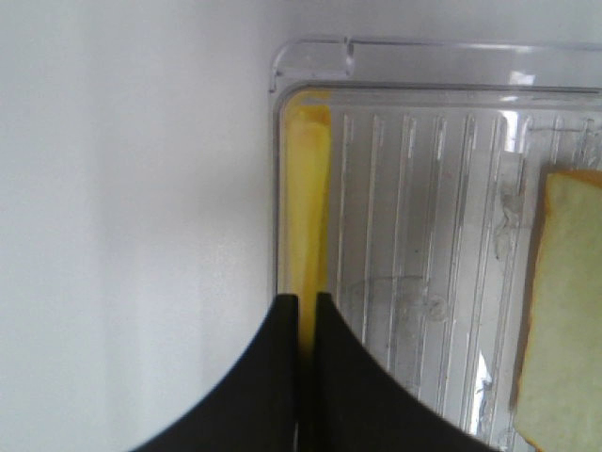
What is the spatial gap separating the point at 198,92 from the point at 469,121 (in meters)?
0.099

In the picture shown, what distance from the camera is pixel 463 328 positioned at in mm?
191

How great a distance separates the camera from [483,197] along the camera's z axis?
0.179 metres

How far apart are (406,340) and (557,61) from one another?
120 mm

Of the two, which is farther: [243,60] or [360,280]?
[360,280]

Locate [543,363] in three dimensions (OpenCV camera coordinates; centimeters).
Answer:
(9.3, 6.0, 17.8)

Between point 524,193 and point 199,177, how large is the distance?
0.404ft

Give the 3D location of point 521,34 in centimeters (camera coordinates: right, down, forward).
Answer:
(7.9, -6.1, 16.6)

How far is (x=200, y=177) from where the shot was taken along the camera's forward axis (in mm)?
171

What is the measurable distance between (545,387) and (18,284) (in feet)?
0.664

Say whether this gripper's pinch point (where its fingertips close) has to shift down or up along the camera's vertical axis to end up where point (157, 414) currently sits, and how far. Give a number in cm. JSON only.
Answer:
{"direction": "down", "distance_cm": 5.4}

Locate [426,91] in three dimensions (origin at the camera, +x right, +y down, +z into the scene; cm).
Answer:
(4.6, -4.1, 16.8)

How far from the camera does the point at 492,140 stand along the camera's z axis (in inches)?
6.85

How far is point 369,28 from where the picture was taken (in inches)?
6.42

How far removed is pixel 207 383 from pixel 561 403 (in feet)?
0.439

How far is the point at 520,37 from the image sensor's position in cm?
16.7

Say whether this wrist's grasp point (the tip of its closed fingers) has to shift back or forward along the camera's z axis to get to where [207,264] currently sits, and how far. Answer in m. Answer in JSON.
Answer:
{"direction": "forward", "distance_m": 0.058}

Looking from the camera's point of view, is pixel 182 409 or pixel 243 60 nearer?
pixel 243 60

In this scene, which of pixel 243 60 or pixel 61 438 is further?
pixel 61 438

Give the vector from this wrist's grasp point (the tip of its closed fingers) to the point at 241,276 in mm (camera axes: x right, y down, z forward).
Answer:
(-23, -4, 60)

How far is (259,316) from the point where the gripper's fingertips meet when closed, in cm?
6.7

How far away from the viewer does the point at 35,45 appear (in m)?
0.158

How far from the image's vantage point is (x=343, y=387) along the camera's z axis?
0.076 m

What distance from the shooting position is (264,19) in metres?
0.160

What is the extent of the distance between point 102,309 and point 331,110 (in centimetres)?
11.6
